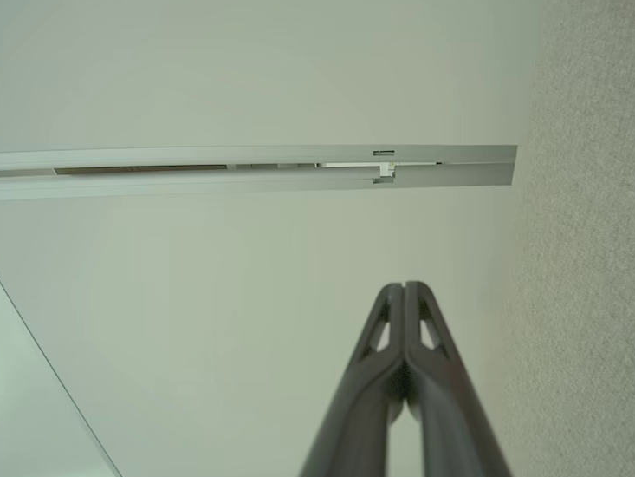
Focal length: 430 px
**Now find how far the surface at (72, 233) is from the surface at (278, 373).
(A) 355.8 centimetres
(B) 97.7 centimetres
(C) 186.4 centimetres
(D) 51.2 centimetres**
(D)

**How far is the surface at (54, 335) from where the picture was taken?
(A) 205.8 centimetres
(B) 102.9 centimetres
(C) 25.7 centimetres
(D) 51.5 centimetres**
(B)

**Please tell me the depth of the surface at (72, 233) as seen from the camera.
(A) 218.7 centimetres
(B) 138.8 centimetres
(C) 88.1 centimetres**
(C)

